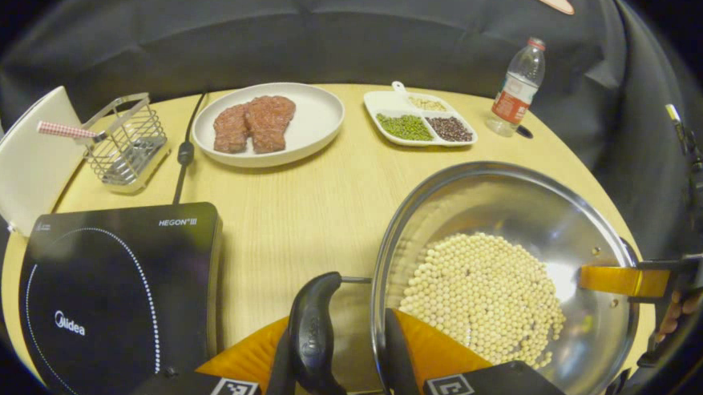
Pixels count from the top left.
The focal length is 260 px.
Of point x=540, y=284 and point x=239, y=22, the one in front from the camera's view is point x=540, y=284.
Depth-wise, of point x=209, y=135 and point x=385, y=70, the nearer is point x=209, y=135.
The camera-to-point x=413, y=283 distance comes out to 18.7 centimeters.
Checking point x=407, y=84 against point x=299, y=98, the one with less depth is point x=299, y=98.
